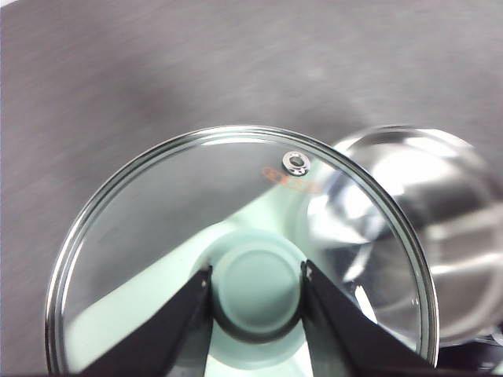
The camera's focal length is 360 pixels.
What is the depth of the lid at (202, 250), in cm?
14.9
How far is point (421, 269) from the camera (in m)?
0.152
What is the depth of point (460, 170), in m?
0.277
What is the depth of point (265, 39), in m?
0.450
